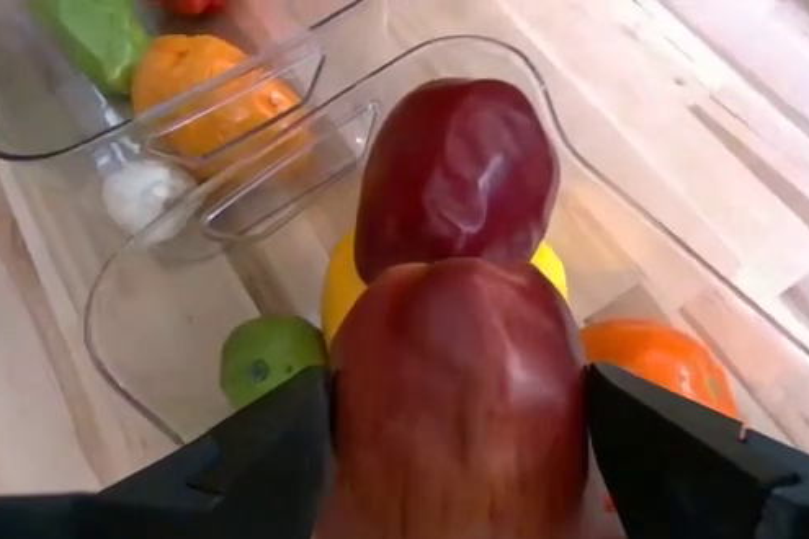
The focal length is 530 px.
**Would the fingertips undershoot the red apple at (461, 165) if the gripper advanced 5.1 centimetres? (Y/N)**
Y

**Using the fruit tub at (182, 286) as the anchor, say whether the red apple is right or left of it in the image.**
right

**If the robot picked up the red apple and set it down at the fruit tub at (182, 286), would the object move farther from the camera or closer to the camera?**
farther

**In which vertical direction, as seen in the image, should the gripper move to get closer to the red apple?**
up

**If the fruit tub at (182, 286) is your reference, is the red apple up or down in this image?**
up

